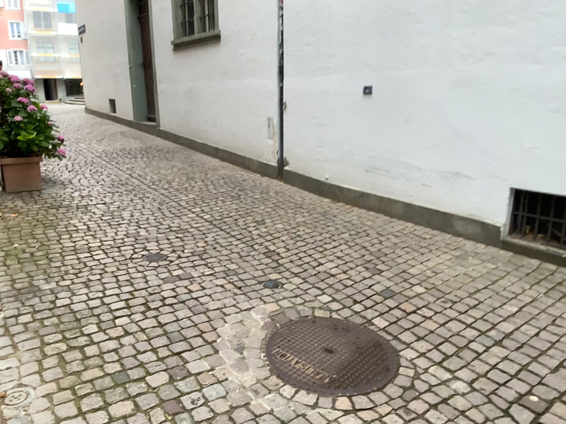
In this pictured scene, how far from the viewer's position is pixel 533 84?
3.41 metres

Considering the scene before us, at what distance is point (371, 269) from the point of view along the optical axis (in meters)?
3.57

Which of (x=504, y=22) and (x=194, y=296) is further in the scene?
(x=504, y=22)

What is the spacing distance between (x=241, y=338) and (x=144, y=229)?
2036 mm

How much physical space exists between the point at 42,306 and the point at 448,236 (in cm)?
320

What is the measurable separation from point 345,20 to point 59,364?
4.01 m

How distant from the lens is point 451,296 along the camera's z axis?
3.13 metres

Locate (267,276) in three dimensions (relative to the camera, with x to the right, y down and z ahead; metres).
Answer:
(-0.08, 0.47, 3.48)

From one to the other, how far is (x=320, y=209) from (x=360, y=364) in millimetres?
2553

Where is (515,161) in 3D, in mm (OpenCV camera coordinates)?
(1820, -392, 3613)

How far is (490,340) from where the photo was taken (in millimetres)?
2656

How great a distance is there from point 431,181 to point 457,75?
929mm

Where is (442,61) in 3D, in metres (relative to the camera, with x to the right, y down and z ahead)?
(1.38, -1.27, 3.95)

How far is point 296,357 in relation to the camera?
2520 mm

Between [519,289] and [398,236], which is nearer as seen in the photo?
[519,289]

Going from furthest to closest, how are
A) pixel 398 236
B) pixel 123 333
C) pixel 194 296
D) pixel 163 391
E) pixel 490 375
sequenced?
1. pixel 398 236
2. pixel 194 296
3. pixel 123 333
4. pixel 490 375
5. pixel 163 391

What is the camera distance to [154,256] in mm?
3742

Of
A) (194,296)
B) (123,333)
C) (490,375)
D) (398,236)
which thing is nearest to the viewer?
(490,375)

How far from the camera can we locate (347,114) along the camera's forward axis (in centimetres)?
491

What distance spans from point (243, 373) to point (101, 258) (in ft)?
5.93

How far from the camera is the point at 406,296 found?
3.18m

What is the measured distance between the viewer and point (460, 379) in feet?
7.74

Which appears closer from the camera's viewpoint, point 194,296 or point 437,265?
point 194,296
